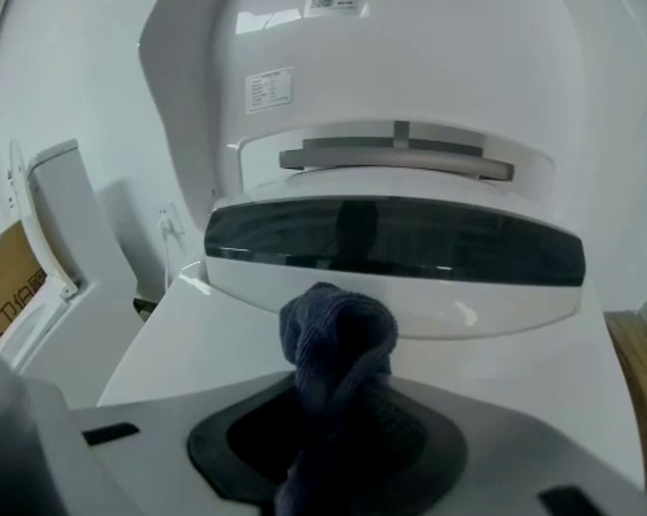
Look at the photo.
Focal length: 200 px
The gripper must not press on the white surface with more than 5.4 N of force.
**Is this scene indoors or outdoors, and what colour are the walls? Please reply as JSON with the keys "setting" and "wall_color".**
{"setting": "indoors", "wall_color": "white"}

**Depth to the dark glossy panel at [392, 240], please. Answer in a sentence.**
The camera is separated from the dark glossy panel at [392, 240] by 11.7 cm.

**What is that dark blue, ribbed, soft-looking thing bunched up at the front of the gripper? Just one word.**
Cloth

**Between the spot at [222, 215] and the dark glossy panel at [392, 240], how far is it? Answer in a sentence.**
Taking depth into account, the dark glossy panel at [392, 240] and the spot at [222, 215] are 13.4 cm apart.

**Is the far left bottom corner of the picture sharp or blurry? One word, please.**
Blurry

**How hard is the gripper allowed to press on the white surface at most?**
It may press with at most 5.4 N of force.

